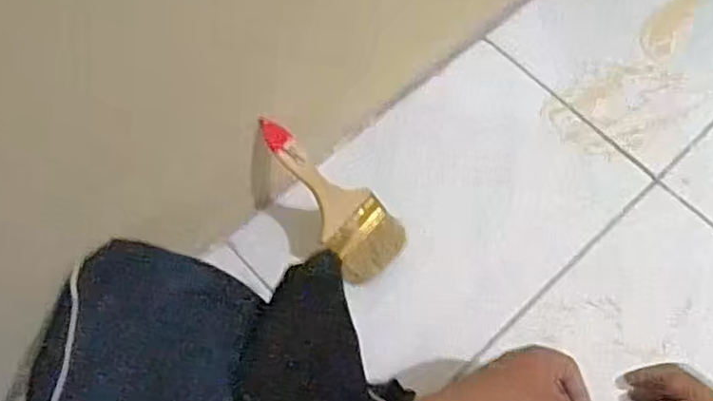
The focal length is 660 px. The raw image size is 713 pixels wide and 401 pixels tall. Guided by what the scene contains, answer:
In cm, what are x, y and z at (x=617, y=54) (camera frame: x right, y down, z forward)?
(31.4, -17.5, 81.1)

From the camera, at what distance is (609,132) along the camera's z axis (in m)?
0.751

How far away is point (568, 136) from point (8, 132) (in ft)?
1.865

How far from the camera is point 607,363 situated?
0.627 metres

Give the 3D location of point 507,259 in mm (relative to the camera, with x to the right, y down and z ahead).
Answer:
(153, 61, 674)

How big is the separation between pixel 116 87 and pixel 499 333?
1.530 ft

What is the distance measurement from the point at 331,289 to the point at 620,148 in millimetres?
417

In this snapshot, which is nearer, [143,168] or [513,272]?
[513,272]

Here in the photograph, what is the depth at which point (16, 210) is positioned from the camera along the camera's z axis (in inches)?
23.04

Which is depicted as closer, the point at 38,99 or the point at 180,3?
the point at 38,99

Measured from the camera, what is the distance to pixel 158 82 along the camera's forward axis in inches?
29.36

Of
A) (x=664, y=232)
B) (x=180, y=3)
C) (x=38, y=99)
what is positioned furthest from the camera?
(x=180, y=3)

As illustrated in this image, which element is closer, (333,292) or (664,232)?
(333,292)

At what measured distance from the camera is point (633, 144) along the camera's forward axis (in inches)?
29.35

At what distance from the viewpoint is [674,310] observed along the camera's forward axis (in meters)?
0.658

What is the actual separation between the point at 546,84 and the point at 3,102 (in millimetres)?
567

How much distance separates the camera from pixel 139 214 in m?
0.726

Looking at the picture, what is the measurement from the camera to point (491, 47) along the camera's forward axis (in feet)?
2.567

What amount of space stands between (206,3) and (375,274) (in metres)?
0.395

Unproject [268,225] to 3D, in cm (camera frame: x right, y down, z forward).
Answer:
(-8.8, 2.6, 66.4)

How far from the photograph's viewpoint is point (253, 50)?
84.0cm

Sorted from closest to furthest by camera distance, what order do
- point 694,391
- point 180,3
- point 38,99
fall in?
1. point 694,391
2. point 38,99
3. point 180,3

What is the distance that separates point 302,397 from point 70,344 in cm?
16.6
